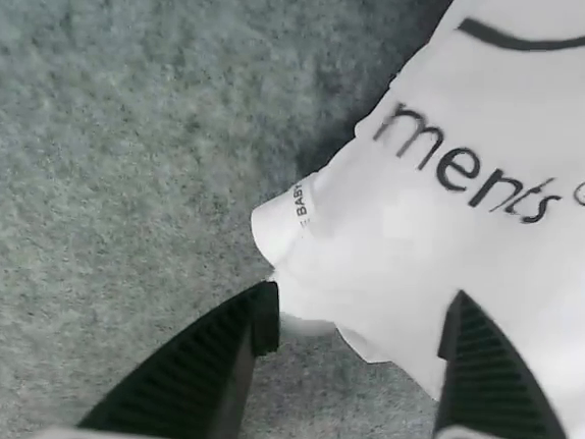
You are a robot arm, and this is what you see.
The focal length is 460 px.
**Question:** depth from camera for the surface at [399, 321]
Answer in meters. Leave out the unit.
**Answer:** 0.156

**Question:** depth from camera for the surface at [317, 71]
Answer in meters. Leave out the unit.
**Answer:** 0.171

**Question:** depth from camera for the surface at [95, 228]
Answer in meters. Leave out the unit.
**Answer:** 0.211

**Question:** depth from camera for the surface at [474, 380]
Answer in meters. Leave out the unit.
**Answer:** 0.090

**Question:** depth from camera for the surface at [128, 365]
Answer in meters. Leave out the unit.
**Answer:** 0.250

